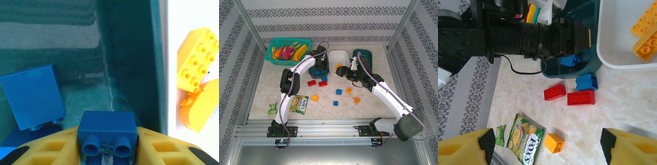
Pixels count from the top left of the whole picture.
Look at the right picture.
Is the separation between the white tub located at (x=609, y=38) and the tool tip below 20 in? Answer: yes
